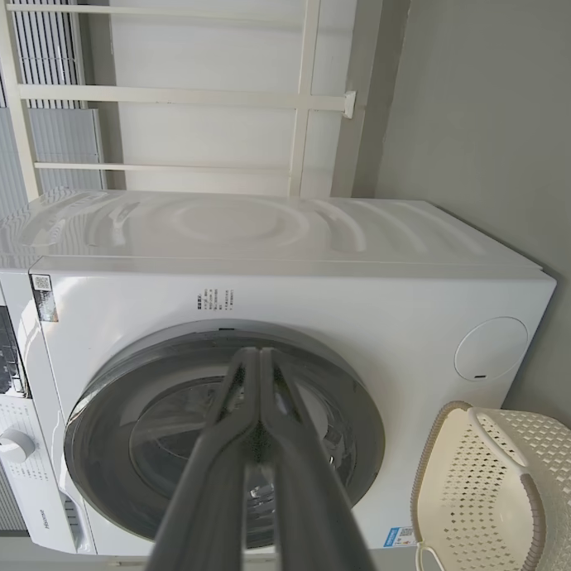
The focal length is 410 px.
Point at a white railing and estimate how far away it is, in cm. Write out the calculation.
Location: (300, 101)
Edges: (6, 98), (354, 95)
Apparent size = √((354 - 6)² + (98 - 95)²) = 348 px
Real size ≈ 85.3 cm
Depth = focal length · real size / apparent size = 410 · 85.3 / 348 = 100.5 cm
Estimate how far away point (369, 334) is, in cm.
51.0
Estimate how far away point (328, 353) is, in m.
0.48
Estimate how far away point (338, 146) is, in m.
1.12
